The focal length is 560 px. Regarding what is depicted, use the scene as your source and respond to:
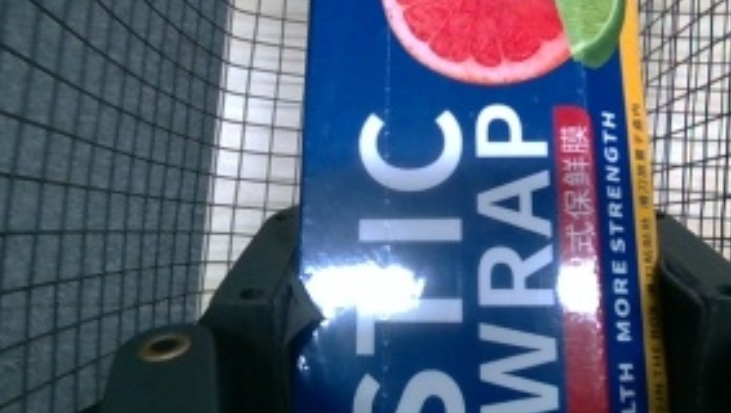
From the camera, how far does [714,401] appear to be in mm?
72

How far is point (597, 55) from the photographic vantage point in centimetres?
8.5

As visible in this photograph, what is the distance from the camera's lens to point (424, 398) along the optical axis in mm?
76

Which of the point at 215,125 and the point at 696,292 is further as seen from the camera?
the point at 215,125

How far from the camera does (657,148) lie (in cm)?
30.3

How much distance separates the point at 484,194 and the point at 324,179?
2.4 centimetres

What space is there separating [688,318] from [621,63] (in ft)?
0.13

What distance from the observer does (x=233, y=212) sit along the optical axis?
30.2 cm

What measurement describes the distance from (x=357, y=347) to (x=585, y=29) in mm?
60

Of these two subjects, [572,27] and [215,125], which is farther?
[215,125]

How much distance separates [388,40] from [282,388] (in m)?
0.05

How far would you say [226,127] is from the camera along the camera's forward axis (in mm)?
302

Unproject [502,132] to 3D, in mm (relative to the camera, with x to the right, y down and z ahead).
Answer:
(21, -11, 83)

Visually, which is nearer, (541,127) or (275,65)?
(541,127)

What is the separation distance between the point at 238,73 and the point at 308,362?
9.91 inches

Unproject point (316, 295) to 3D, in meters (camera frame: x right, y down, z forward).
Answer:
(-0.007, 0.013, 0.081)

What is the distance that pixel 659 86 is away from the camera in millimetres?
303

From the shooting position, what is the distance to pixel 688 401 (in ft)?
0.24

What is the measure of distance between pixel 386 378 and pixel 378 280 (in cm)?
1.4

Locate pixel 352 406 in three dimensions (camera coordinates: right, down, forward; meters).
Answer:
(-0.002, 0.027, 0.077)

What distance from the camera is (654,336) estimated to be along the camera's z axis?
0.253 feet
